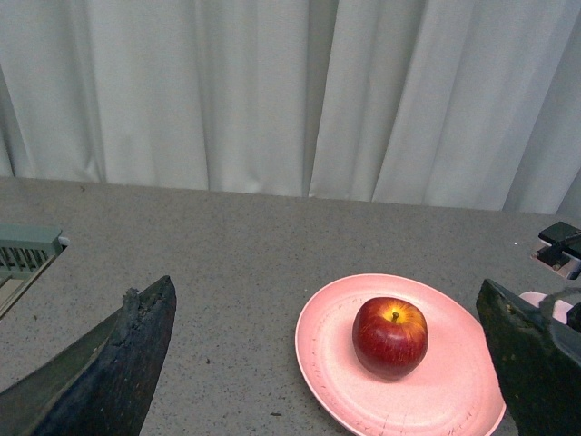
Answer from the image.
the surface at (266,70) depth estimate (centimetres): 60.2
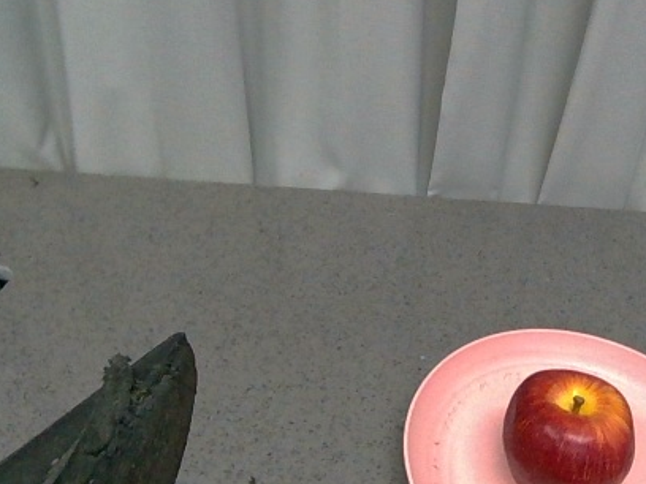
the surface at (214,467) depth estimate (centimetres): 42.3
